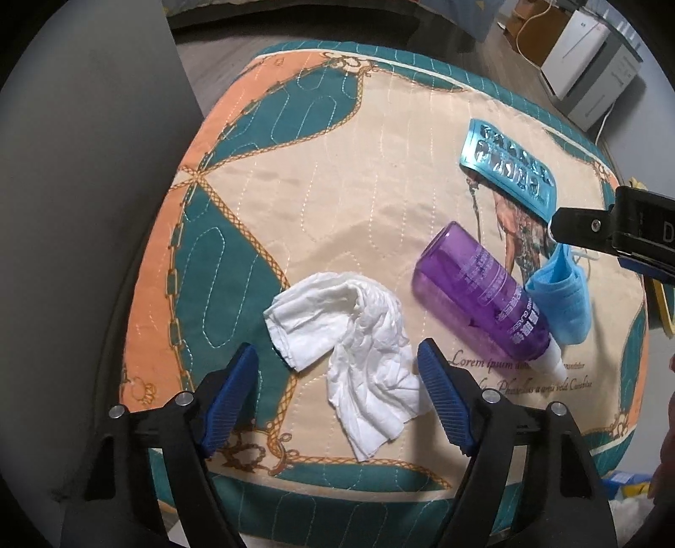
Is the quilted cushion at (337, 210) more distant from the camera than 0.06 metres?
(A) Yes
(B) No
A
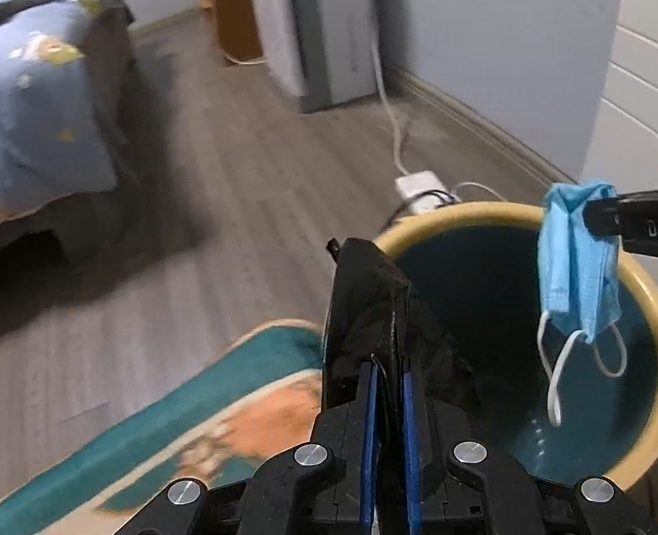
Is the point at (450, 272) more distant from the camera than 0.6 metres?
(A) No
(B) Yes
A
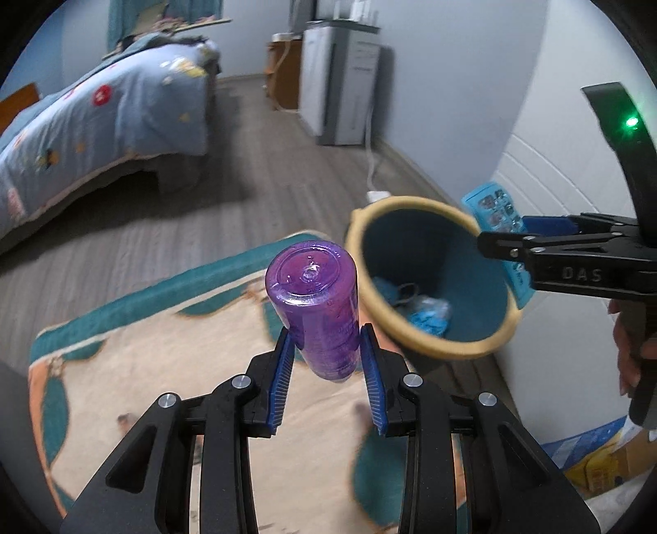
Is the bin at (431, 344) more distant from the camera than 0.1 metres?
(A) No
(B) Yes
B
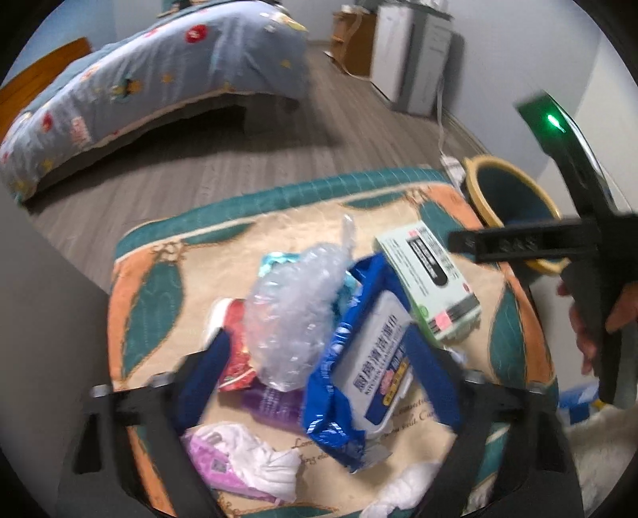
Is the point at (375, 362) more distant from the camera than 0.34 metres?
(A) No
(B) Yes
A
